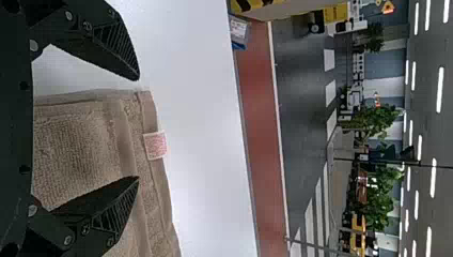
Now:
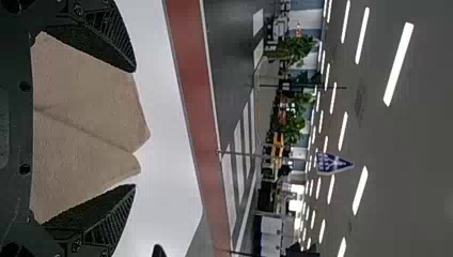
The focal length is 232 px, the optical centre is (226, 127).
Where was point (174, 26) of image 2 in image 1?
[246, 103]
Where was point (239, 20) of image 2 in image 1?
[312, 93]
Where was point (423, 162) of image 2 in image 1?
out of view
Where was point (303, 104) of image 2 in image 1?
[389, 180]
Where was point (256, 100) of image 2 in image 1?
[330, 175]
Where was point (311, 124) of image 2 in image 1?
[401, 206]
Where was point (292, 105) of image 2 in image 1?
[373, 180]
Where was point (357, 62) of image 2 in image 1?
out of view
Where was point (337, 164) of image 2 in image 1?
out of view
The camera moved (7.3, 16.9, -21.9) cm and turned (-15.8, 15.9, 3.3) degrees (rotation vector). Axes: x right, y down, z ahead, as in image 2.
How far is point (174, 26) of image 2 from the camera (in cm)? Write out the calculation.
Match in image 1: (246, 103)
Lens distortion: small
With the camera's turn undone = (246, 103) rotated by (15.8, -15.9, -3.3) degrees = (176, 34)
Parallax in y = 34 − 26 = 8 px, too small to triangulate
Depth by eye ≈ 224.3 cm
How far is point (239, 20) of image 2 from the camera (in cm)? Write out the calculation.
Match in image 1: (312, 93)
Lens distortion: small
With the camera's turn undone = (312, 93) rotated by (15.8, -15.9, -3.3) degrees = (244, 24)
Parallax in x = 244 − 239 = 5 px, too small to triangulate
Depth by eye ≈ 467.6 cm
